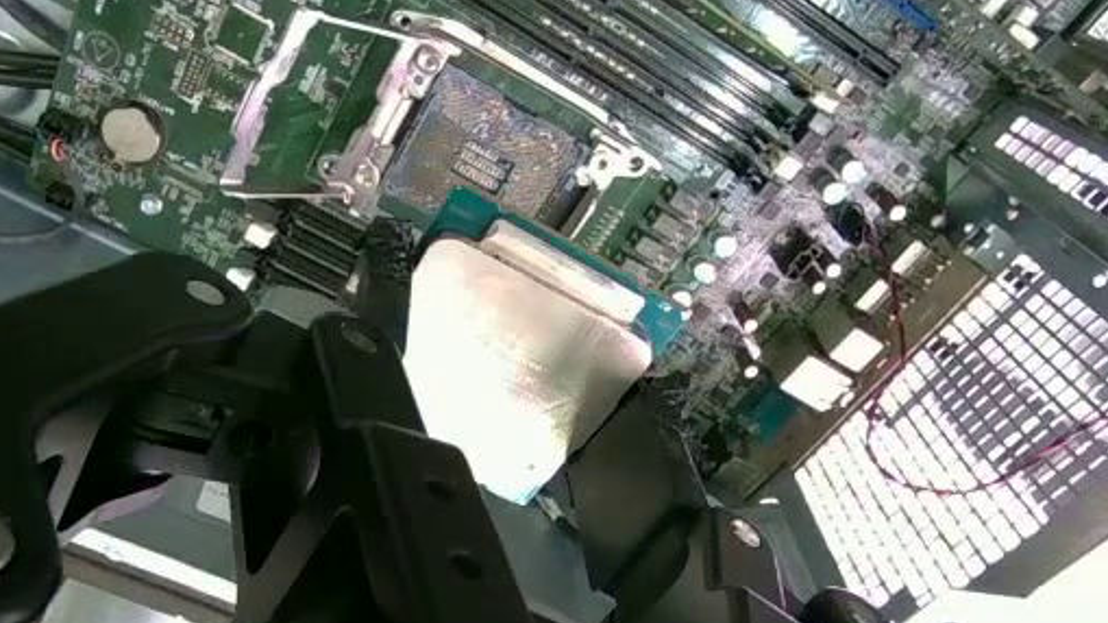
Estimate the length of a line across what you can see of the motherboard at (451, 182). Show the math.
Real span: about 33.0 cm
Edges: (35, 182), (943, 182)
Span in the image = 943 - 35 = 908 px
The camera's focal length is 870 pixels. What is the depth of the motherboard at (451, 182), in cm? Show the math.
Depth = focal length * real span / span in the image = 870 * 33.0 / 908 = 31.6 cm
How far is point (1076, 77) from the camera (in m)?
0.23
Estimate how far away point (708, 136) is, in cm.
29.8
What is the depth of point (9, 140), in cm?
32.2
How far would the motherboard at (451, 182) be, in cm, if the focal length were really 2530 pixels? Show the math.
Depth = focal length * real span / span in the image = 2530 * 33.0 / 908 = 91.9 cm
